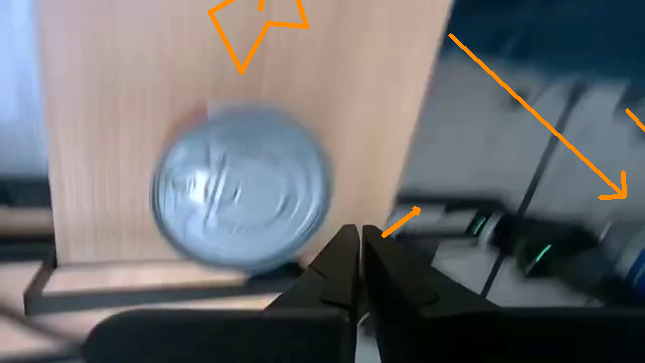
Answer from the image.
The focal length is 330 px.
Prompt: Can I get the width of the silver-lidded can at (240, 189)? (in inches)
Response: 3.2 inches.

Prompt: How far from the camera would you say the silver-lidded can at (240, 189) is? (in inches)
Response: 6.0 inches.

